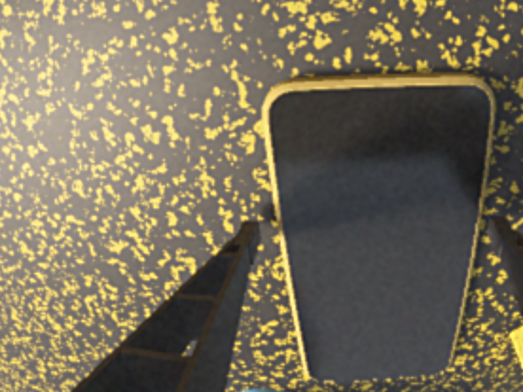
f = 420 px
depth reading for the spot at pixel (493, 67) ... 0.113 meters
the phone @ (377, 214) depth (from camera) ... 0.139 meters
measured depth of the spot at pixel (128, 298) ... 0.197 meters
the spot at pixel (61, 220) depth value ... 0.177 meters
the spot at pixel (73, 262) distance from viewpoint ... 0.191 meters
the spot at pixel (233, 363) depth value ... 0.212 meters
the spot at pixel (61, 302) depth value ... 0.211 meters
